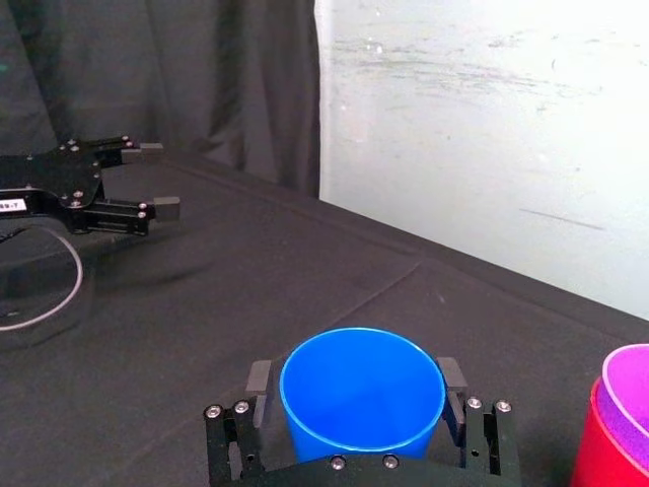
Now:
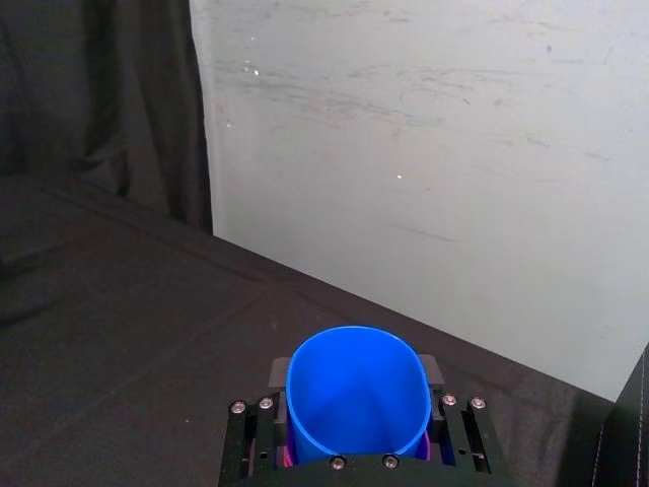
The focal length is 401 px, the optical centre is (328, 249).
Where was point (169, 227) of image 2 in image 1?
[302, 201]
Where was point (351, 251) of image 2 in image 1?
[473, 239]
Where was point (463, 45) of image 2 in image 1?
out of view
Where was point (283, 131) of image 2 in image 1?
[404, 110]
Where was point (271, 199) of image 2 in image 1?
[384, 183]
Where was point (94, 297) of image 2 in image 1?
[246, 262]
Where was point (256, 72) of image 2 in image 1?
[379, 49]
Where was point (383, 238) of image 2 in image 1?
[514, 226]
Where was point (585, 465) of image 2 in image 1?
out of view
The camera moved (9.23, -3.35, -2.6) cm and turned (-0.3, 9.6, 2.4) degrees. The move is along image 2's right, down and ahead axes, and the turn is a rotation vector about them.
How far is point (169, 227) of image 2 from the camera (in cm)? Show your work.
Match in image 1: (302, 201)
Lens distortion: small
Without the rotation = (302, 201) rotated by (0.3, -9.6, -2.4) degrees = (231, 200)
Parallax in x = 231 - 169 = 62 px
Pixels from centre = 231 - 328 = -97 px
Depth = (focal length * move right - pixels from centre * move ahead) / parallax = (401 * 9.23 - (-97) * (-2.6)) / 62 = (3701.23 - 252.2) / 62 = 3449.03 / 62 = 55.6 cm
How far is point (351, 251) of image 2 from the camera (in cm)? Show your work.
Match in image 1: (473, 239)
Lens distortion: small
Without the rotation = (473, 239) rotated by (0.3, -9.6, -2.4) degrees = (400, 233)
Parallax in x = 400 - 351 = 49 px
Pixels from centre = 400 - 328 = 72 px
Depth = (focal length * move right - pixels from centre * move ahead) / parallax = (401 * 9.23 - 72 * (-2.6)) / 49 = (3701.23 - (-187.2)) / 49 = 3888.43 / 49 = 79.4 cm
